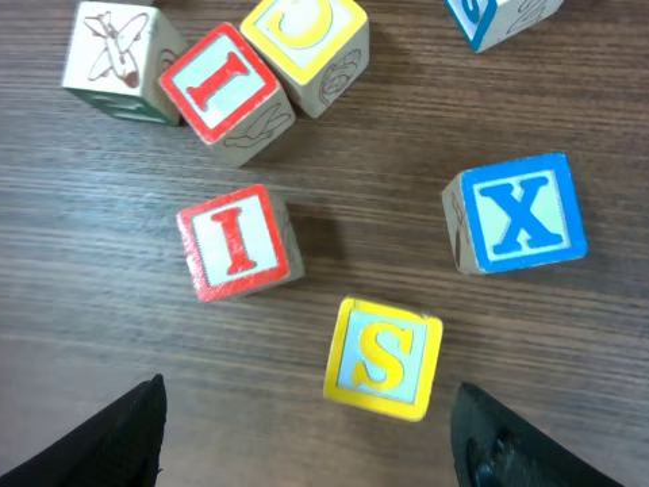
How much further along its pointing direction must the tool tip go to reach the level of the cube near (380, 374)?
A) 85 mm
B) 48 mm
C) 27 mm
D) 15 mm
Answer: C
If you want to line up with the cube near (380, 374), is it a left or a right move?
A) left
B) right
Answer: B
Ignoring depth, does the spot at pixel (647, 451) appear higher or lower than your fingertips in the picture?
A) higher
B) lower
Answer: B
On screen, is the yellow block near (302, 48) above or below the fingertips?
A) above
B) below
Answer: A
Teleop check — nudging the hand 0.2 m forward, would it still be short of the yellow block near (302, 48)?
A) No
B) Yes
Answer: A
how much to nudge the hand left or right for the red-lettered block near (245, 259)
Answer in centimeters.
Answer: Left by 1.9 cm.
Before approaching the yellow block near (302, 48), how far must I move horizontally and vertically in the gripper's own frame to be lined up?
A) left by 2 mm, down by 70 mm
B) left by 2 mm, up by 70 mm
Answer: B
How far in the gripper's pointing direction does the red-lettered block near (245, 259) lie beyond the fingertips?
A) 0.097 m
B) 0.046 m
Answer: B
